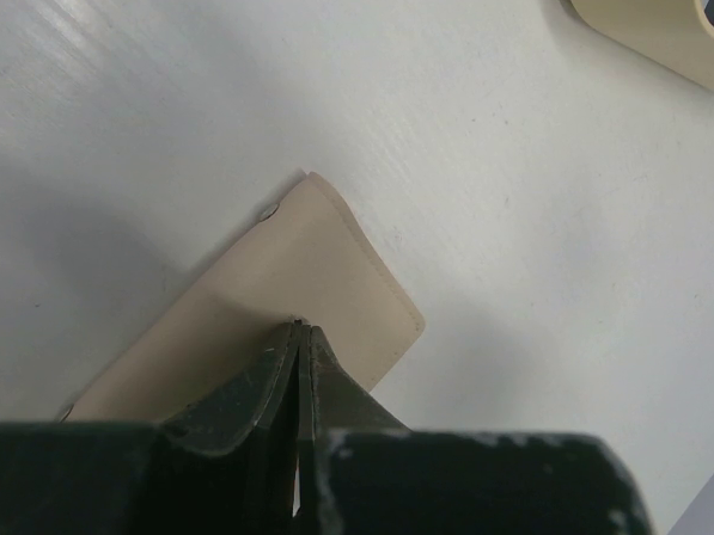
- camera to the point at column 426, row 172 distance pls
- 17.0 cm
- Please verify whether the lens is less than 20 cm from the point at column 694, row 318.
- no
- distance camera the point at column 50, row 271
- 11.3 cm
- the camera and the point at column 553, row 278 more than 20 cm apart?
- yes
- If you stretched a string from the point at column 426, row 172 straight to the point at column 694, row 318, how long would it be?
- 30.2 cm
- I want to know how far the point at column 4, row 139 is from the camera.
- 9.8 cm
